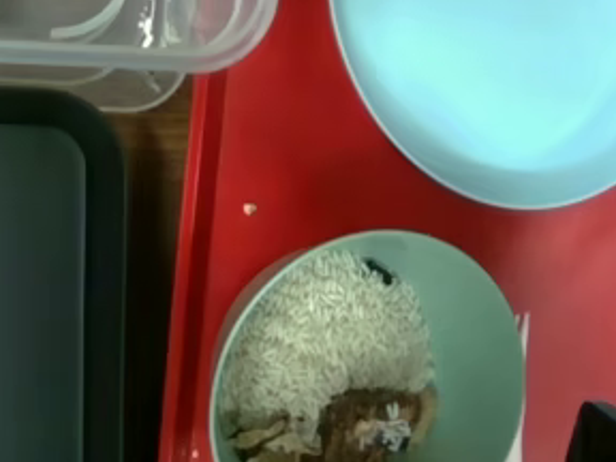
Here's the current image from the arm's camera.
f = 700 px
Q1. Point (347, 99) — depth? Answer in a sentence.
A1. The estimated depth of point (347, 99) from the camera is 27.6 cm.

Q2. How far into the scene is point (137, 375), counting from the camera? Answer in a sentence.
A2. Measured from the camera, point (137, 375) is 25.8 cm away.

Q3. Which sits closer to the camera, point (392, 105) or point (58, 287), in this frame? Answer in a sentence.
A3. Measured from the camera, the closer of point (392, 105) and point (58, 287) is point (58, 287).

